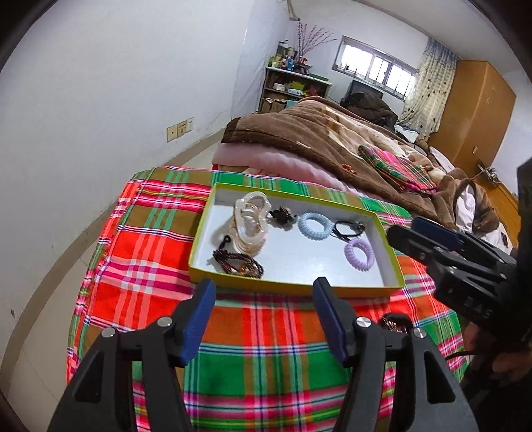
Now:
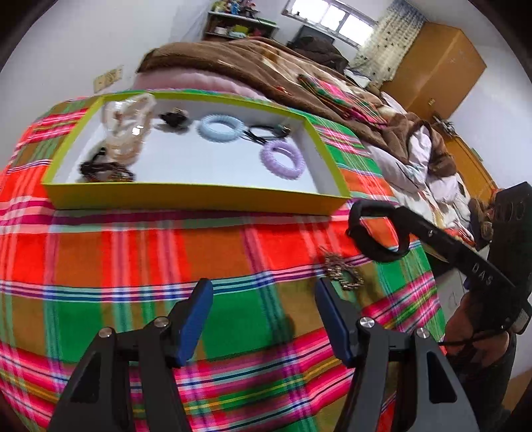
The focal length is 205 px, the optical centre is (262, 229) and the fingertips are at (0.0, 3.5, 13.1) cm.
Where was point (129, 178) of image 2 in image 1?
[258, 270]
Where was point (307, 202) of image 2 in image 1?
[376, 292]
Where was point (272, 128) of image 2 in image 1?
[351, 223]
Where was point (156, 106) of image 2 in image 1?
[269, 206]
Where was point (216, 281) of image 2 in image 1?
[320, 344]
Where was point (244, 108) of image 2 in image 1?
[331, 207]
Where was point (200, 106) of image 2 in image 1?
[299, 204]
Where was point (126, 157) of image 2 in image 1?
[253, 250]
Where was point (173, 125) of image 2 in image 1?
[279, 220]
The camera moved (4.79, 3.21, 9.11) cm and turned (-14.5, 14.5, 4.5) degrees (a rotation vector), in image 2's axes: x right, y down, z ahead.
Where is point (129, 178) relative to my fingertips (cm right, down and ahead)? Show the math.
In image 1: (258, 270)
Lens distortion: too large to triangulate
Estimated depth ≈ 14.0 cm
Right of the camera ≈ -11.1 cm
Down from the camera ≈ -4.2 cm
From the fingertips = (right, down, depth) − fingertips = (-11.1, -4.2, 14.0) − (0.0, 3.5, 13.1) = (-11.1, -7.7, 0.9) cm
Between the fingers? no
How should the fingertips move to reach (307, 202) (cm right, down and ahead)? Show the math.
In image 1: (376, 292)
Lens distortion: too large to triangulate
Estimated depth ≈ 17.5 cm
Right of the camera = (x − centre x) × depth ÷ focal length = (307 − 262) × 17.5 ÷ 205 = 3.8 cm
Down from the camera = (y − centre y) × depth ÷ focal length = (202 − 229) × 17.5 ÷ 205 = -2.3 cm
From the fingertips = (right, down, depth) − fingertips = (3.8, -2.3, 17.5) − (0.0, 3.5, 13.1) = (3.8, -5.8, 4.4) cm
Between the fingers? no
